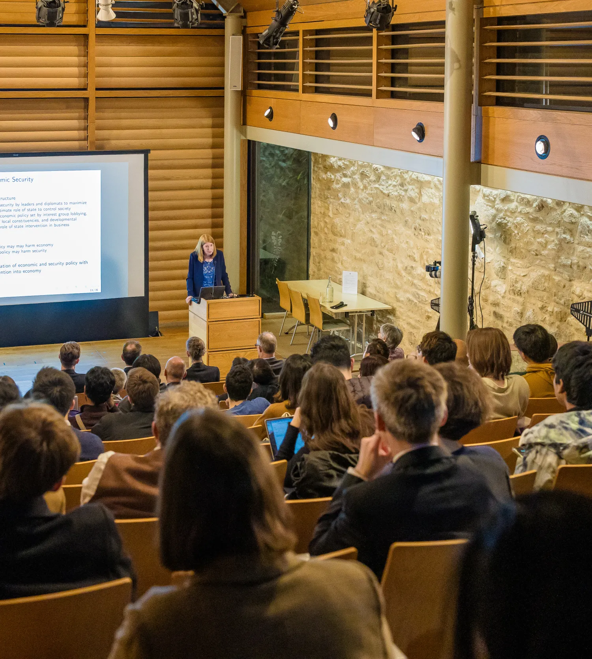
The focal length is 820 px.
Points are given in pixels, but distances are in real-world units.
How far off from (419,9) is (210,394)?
16.8ft

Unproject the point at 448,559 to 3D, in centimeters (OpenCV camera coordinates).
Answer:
(39, 59, 210)

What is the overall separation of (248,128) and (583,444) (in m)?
8.68

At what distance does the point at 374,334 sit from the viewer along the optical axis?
32.8ft

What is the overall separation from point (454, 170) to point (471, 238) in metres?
1.29

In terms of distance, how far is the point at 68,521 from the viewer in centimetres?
196

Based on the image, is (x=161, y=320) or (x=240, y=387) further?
(x=161, y=320)

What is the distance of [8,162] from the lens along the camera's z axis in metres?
9.42

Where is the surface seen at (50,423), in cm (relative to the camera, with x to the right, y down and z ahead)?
(-61, 23, 204)

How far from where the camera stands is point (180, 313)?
37.4 feet

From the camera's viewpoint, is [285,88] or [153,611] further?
[285,88]

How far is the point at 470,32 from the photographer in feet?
20.6

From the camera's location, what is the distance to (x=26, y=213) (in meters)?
9.55

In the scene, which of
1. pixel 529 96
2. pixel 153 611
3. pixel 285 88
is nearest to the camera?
pixel 153 611

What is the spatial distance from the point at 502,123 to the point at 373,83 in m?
1.96

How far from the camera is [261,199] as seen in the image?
37.8ft

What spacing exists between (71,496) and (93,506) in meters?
1.14

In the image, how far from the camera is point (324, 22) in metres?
8.78

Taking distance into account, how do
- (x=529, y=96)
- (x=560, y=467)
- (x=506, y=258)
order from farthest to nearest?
(x=506, y=258) > (x=529, y=96) > (x=560, y=467)

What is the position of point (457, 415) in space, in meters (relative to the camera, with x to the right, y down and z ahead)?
(0.54, 0.29, 2.74)

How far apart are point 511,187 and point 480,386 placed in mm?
3769

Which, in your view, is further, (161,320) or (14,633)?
(161,320)

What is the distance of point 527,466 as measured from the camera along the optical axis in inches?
120
